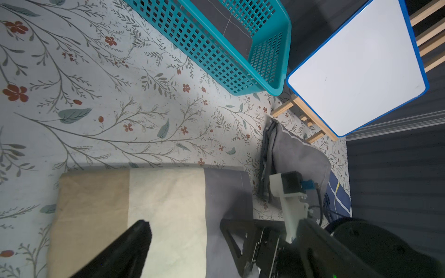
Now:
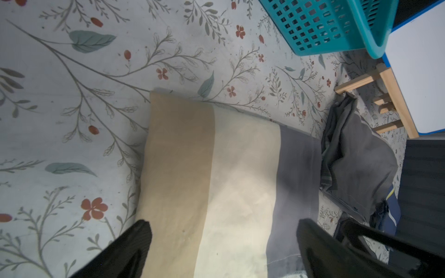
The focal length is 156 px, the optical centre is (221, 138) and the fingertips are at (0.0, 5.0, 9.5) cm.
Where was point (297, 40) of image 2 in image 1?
[230, 87]
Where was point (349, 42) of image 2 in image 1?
[258, 87]
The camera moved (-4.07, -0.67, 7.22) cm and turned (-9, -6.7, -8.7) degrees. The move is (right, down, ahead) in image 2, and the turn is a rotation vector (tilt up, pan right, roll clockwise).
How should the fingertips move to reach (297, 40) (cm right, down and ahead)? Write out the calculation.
Same point in image 1: (230, 87)
Lens distortion: small
With the camera's turn undone = (230, 87) rotated by (9, 6.7, 8.7) degrees = (260, 61)
Parallax in x = 260 - 297 = -37 px
Pixels from centre = 260 - 221 = 39 px
Depth = (focal length * move right - pixels from centre * move ahead) / parallax = (156 * (-4.07) - 39 * 7.22) / (-37) = (-634.92 - 281.58) / (-37) = -916.5 / (-37) = 24.8 cm
Right of the camera ≈ 12.1 cm
Down from the camera ≈ -14.6 cm
From the fingertips = (right, down, depth) - fingertips = (12.1, -14.6, 24.8) - (0.0, 5.0, 9.5) = (12.1, -19.6, 15.3) cm
If I closed now, would that point be between the fingertips? no
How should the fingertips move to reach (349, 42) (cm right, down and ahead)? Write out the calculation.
Same point in image 1: (258, 87)
Lens distortion: small
With the camera's turn undone = (258, 87) rotated by (9, 6.7, 8.7) degrees = (291, 64)
Parallax in x = 291 - 349 = -58 px
Pixels from centre = 291 - 221 = 70 px
Depth = (focal length * move right - pixels from centre * move ahead) / parallax = (156 * (-4.07) - 70 * 7.22) / (-58) = (-634.92 - 505.4) / (-58) = -1140.32 / (-58) = 19.7 cm
Right of the camera ≈ 16.2 cm
Down from the camera ≈ -11.4 cm
From the fingertips = (right, down, depth) - fingertips = (16.2, -11.4, 19.7) - (0.0, 5.0, 9.5) = (16.2, -16.4, 10.2) cm
If I closed now, would that point be between the fingertips? no
